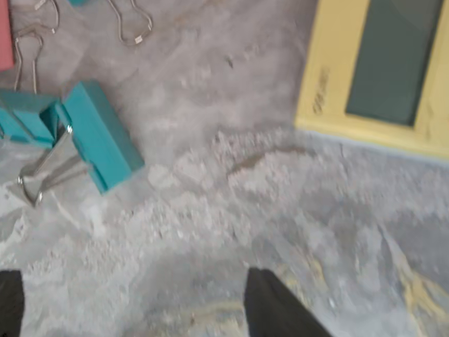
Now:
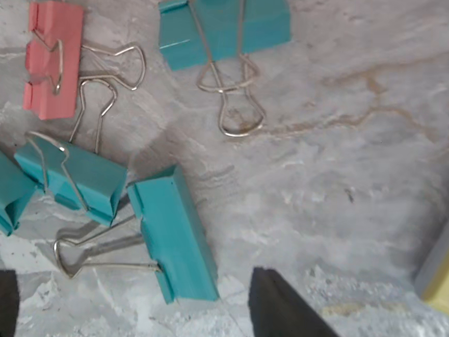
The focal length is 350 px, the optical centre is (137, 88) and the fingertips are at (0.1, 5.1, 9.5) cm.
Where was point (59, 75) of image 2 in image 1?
out of view
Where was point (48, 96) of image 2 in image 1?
out of view
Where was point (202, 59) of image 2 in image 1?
out of view
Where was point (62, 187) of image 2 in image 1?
[12, 127]
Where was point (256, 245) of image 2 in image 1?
[169, 130]
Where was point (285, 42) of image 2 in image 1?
out of view
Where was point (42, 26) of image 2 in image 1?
out of view
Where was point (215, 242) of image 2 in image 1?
[138, 139]
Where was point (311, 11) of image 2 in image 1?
out of view
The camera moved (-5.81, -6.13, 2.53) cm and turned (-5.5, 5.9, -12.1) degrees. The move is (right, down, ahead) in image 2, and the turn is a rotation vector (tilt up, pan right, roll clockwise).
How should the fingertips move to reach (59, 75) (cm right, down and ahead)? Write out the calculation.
Match in image 1: out of view, so can't triangulate
Depth ≈ 16.2 cm
Right of the camera = (x − centre x) × depth / focal length = (59 − 137) × 16.2 / 350 = -3.6 cm
Down from the camera = (y − centre y) × depth / focal length = (75 − 88) × 16.2 / 350 = -0.6 cm
From the fingertips = (right, down, depth) − fingertips = (-3.6, -0.6, 16.2) − (0.1, 5.1, 9.5) = (-3.7, -5.7, 6.7) cm
Would the fingertips close on that exact spot? no
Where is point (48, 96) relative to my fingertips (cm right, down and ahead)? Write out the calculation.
Match in image 1: out of view, so can't triangulate
Depth ≈ 15.9 cm
Right of the camera = (x − centre x) × depth / focal length = (48 − 137) × 15.9 / 350 = -4.0 cm
Down from the camera = (y − centre y) × depth / focal length = (96 − 88) × 15.9 / 350 = 0.4 cm
From the fingertips = (right, down, depth) − fingertips = (-4.0, 0.4, 15.9) − (0.1, 5.1, 9.5) = (-4.1, -4.7, 6.4) cm
Would the fingertips close on that exact spot? no
